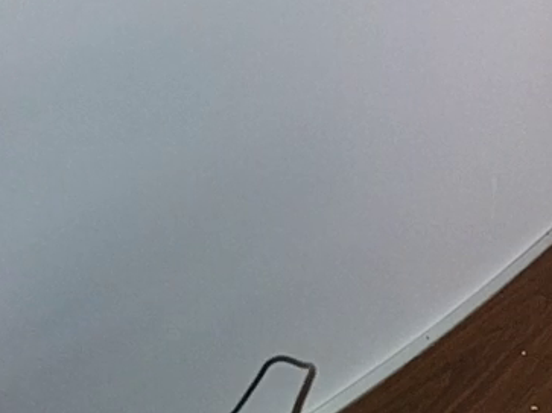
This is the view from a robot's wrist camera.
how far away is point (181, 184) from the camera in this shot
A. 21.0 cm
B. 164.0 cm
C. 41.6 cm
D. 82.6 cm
C
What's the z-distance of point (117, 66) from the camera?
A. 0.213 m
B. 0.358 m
B
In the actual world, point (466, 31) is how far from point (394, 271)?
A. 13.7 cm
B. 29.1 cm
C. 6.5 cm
B
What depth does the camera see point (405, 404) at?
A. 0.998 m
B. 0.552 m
B
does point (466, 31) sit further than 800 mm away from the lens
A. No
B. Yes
A
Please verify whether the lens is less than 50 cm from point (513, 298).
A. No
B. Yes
A
